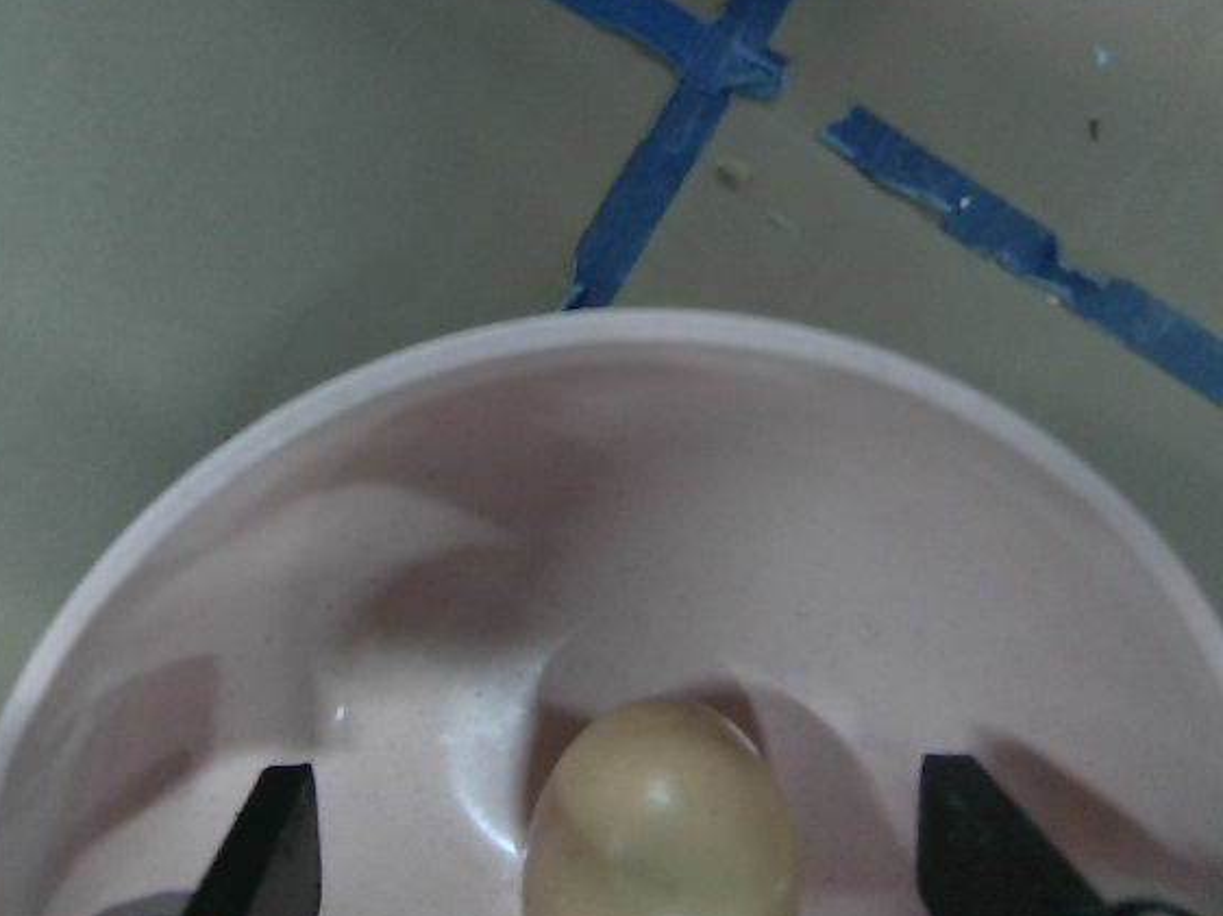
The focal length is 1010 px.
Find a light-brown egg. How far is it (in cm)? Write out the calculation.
Position in the image: (658, 827)
Opposite edges: (532, 822), (793, 822)
Size in the image = 793 − 532 = 261 px
Real size ≈ 4.0 cm
Depth = focal length × real size / size in the image = 1010 × 4.0 / 261 = 15.5 cm
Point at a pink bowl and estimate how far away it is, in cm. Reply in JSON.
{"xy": [486, 468], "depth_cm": 15.1}
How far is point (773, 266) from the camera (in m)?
0.170
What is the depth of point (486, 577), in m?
0.166
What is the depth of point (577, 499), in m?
0.160
